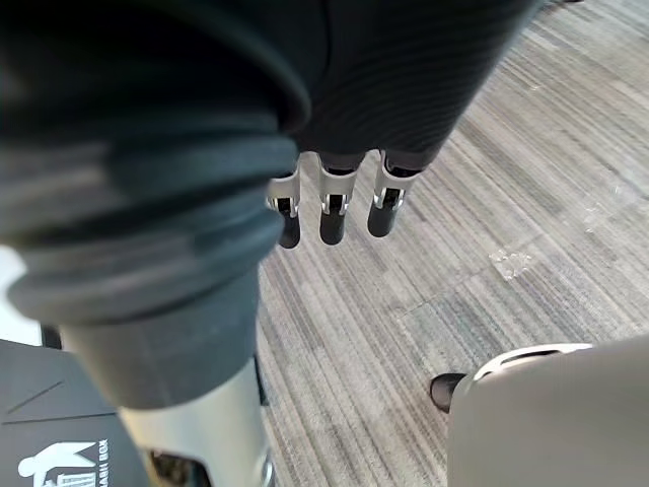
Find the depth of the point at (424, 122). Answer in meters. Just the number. 0.074
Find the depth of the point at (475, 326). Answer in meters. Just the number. 0.532
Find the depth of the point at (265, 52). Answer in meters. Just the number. 0.044
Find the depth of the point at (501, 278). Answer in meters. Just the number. 0.546
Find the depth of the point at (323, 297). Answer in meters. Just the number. 0.630
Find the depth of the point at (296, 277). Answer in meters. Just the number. 0.667
